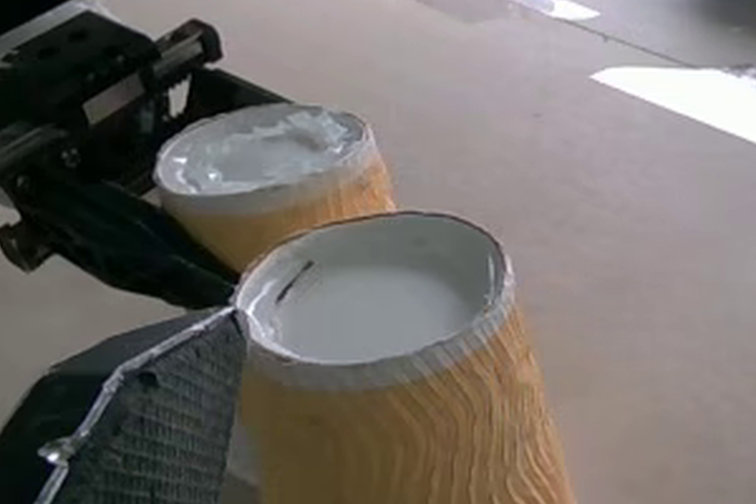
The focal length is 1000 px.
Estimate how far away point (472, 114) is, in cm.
44.1
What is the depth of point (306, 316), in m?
0.187
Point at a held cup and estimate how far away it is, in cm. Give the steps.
Position in the image: (260, 190)
Edge pixels: (175, 216), (370, 133)
Size in pixels = √((370 - 175)² + (216 - 133)²) = 212 px
Physical size ≈ 5.0 cm
Depth = focal length · physical size / size in pixels = 1000 · 5.0 / 212 = 23.6 cm
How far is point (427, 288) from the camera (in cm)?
19.2
